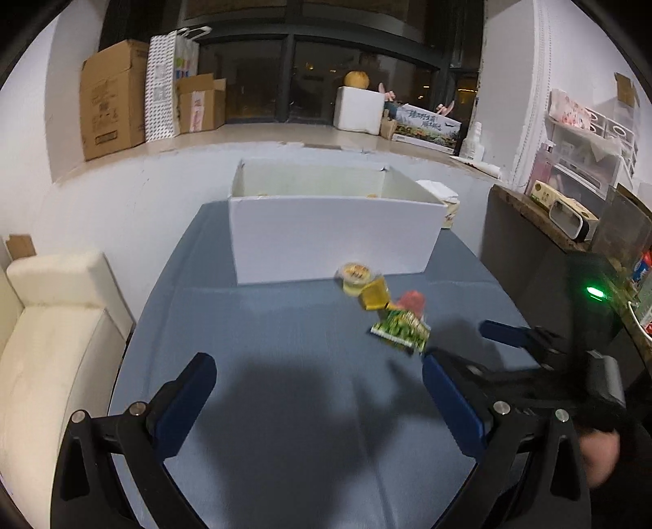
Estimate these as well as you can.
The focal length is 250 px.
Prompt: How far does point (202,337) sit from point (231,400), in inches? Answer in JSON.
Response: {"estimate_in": 3}

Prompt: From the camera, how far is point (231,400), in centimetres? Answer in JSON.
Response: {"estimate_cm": 20}

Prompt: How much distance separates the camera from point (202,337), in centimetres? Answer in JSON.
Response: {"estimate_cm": 24}

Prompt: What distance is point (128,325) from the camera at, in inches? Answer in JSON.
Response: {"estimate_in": 28}

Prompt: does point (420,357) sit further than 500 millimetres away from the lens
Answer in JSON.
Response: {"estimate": false}

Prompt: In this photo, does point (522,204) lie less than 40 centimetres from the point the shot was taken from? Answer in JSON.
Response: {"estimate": false}

